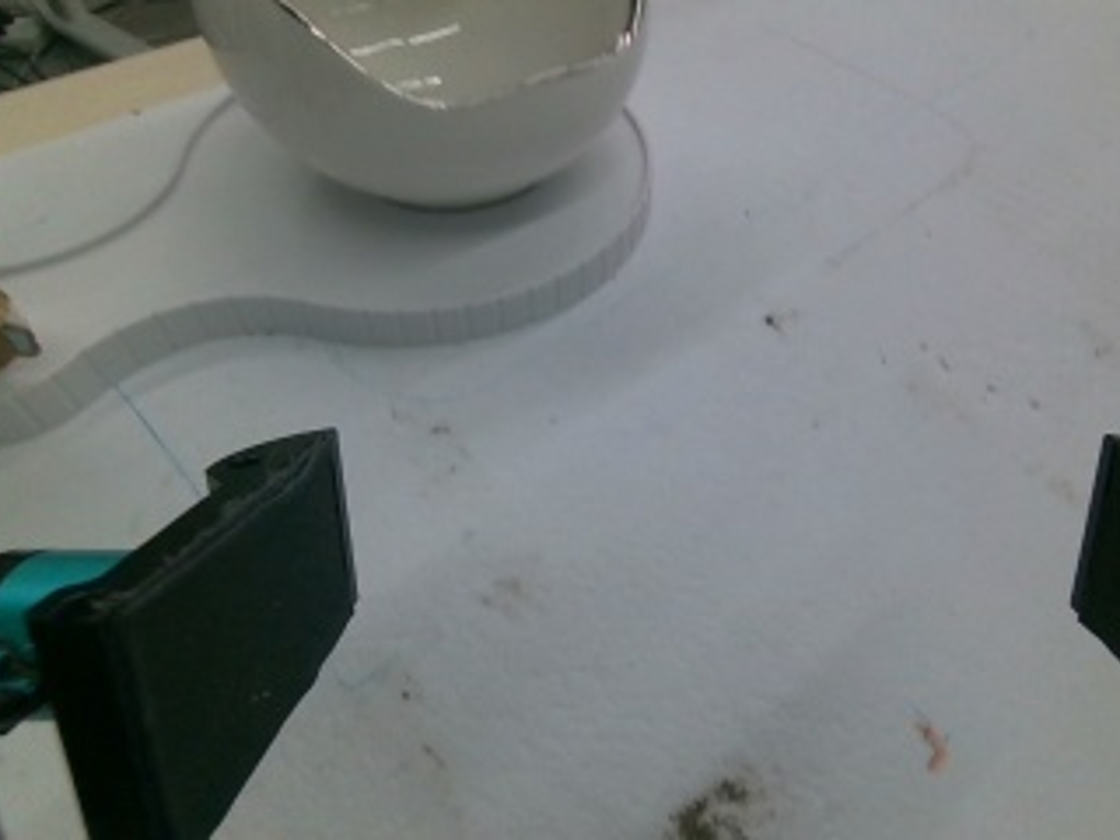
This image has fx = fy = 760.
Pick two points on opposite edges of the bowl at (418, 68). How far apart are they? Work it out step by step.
Actual size ≈ 11.3 cm
Edge pixels: (239, 103), (621, 103)
Size in the image = 621 − 239 = 382 px
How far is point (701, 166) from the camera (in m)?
0.31
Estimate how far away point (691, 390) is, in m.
0.24
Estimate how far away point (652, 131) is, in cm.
32.3
